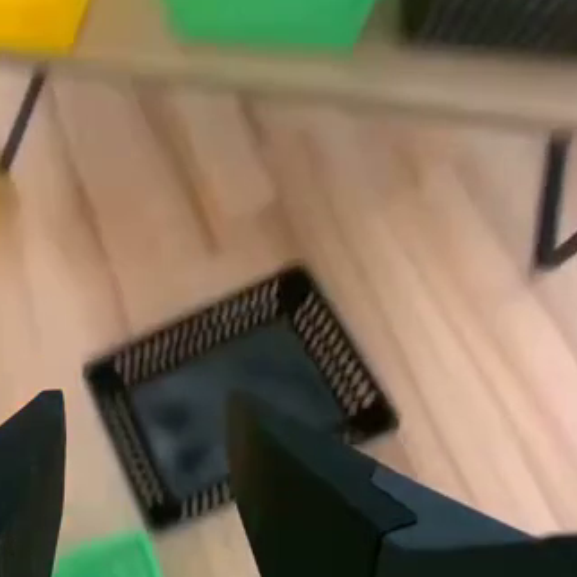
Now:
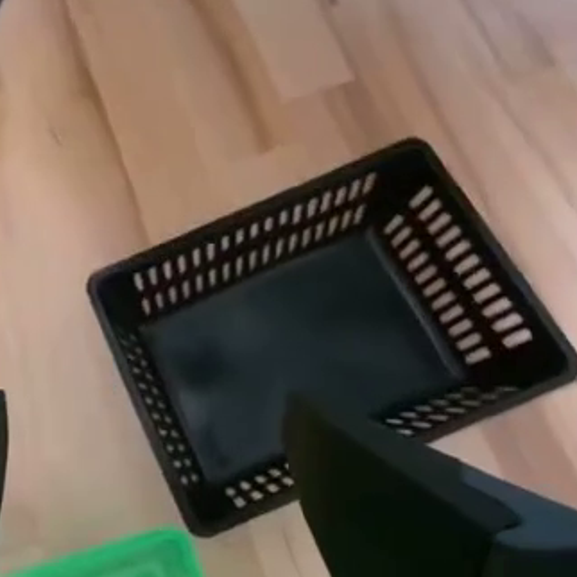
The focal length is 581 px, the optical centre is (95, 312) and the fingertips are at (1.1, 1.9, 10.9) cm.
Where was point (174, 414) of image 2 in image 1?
[147, 451]
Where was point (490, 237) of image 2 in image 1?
[347, 332]
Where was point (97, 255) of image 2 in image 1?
[95, 337]
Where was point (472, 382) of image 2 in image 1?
[350, 427]
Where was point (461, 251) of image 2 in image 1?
[335, 337]
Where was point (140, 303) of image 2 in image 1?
[122, 375]
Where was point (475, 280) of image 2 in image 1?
[344, 358]
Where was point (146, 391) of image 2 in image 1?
[126, 436]
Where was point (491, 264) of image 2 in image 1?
[349, 347]
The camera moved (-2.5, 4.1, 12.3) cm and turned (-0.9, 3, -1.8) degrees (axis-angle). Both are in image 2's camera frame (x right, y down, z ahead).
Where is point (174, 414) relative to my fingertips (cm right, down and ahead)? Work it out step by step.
Match in image 1: (147, 451)
Lens distortion: small
With the camera's turn undone = (147, 451) rotated by (0.9, -3, 1.8) degrees = (112, 442)
Disparity in x = 112 − 174 = -62 px
Pixels from centre = 112 − 95 = 17 px
Depth = (focal length × move right − pixels from centre × move ahead) ÷ disparity = (581 × (-2.5) − 17 × 12.3) ÷ (-62) = (-1452.5 − 209.1) ÷ (-62) = -1661.6 ÷ (-62) = 26.8 cm
Right of the camera = (x − centre x) × depth ÷ focal length = (174 − 95) × 26.8 ÷ 581 = 3.6 cm
Down from the camera = (y − centre y) × depth ÷ focal length = (414 − 312) × 26.8 ÷ 581 = 4.7 cm
Offset = (right, down, depth) − fingertips = (3.6, 4.7, 26.8) − (1.1, 1.9, 10.9) = (2.5, 2.8, 15.9) cm
Is that point where the fingertips would close? no
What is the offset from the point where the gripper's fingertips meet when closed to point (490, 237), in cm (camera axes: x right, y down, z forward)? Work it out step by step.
Match in image 1: (347, 332)
Lens distortion: small
With the camera's turn undone = (347, 332) rotated by (0.9, -3, 1.8) degrees = (311, 330)
Disparity in x = 311 − 490 = -179 px
Pixels from centre = 311 − 95 = 216 px
Depth = (focal length × move right − pixels from centre × move ahead) ÷ disparity = (581 × (-2.5) − 216 × 12.3) ÷ (-179) = (-1452.5 − 2656.8) ÷ (-179) = -4109.3 ÷ (-179) = 23.0 cm
Right of the camera ≈ 15.8 cm
Down from the camera ≈ -3.0 cm
Offset = (right, down, depth) − fingertips = (15.8, -3.0, 23.0) − (1.1, 1.9, 10.9) = (14.7, -4.9, 12.1) cm
Is that point where the fingertips would close? no
